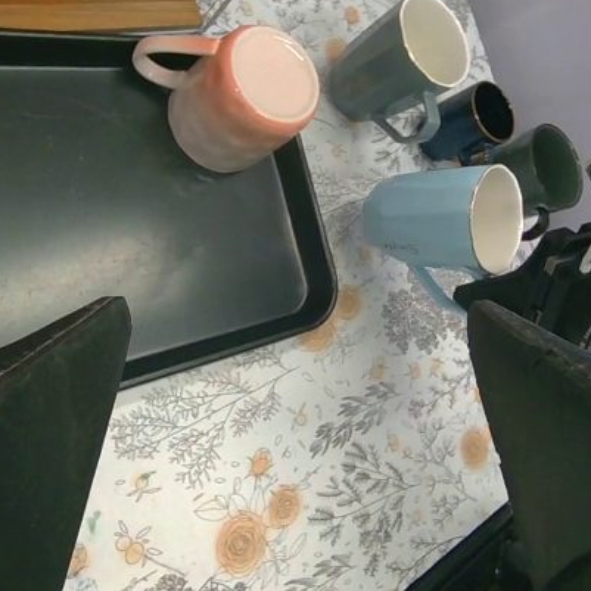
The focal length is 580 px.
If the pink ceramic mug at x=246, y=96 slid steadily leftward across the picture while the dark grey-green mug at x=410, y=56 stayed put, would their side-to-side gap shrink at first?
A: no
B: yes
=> A
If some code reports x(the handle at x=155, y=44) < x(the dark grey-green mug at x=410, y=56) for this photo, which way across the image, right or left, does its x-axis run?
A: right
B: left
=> A
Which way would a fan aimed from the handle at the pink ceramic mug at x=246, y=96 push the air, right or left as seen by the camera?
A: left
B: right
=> B
